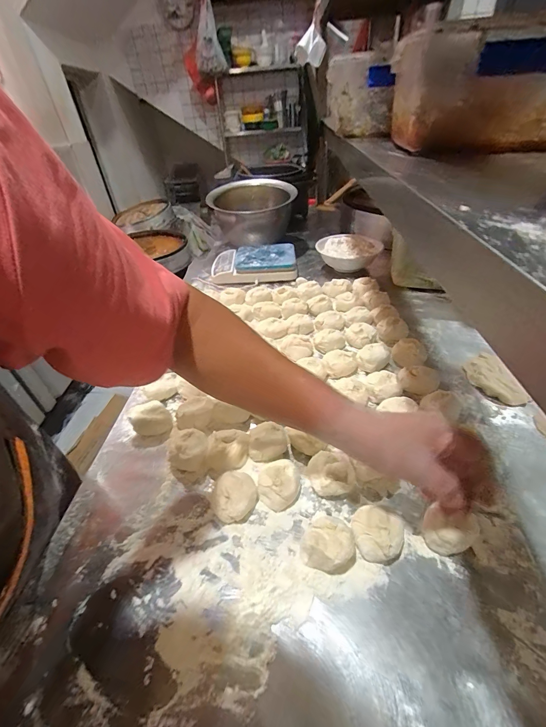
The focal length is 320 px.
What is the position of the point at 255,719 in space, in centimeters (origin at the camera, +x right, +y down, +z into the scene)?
(-1.3, 27.4, 24.7)

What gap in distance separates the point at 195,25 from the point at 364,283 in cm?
203.4

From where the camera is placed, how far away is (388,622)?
0.287m

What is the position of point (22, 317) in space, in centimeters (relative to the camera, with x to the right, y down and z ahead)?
(-12.2, -2.2, 15.7)

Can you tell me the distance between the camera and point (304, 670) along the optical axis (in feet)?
0.877

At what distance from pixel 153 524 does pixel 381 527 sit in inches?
9.61

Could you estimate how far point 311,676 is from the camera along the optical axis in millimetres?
265

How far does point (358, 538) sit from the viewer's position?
0.321m

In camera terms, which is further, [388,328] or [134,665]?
[388,328]

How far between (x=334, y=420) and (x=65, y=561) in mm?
320

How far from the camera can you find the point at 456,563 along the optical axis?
12.26 inches

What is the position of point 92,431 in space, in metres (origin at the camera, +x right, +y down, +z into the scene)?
(-0.826, 0.309, 1.473)

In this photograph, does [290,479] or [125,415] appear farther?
[125,415]

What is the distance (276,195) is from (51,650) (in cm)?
108.2

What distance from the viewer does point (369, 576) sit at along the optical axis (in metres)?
0.312

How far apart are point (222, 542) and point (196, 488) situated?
0.074 metres

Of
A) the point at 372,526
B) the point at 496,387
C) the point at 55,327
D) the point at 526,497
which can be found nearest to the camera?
the point at 55,327

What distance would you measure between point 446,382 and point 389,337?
12.5 centimetres

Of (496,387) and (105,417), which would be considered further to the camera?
(105,417)

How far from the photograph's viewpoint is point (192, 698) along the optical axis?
0.257 m

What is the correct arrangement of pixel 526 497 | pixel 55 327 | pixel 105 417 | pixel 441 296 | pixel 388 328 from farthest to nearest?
pixel 105 417
pixel 441 296
pixel 388 328
pixel 526 497
pixel 55 327

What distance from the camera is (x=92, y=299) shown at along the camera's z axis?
0.185 meters

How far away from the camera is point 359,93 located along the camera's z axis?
533 mm
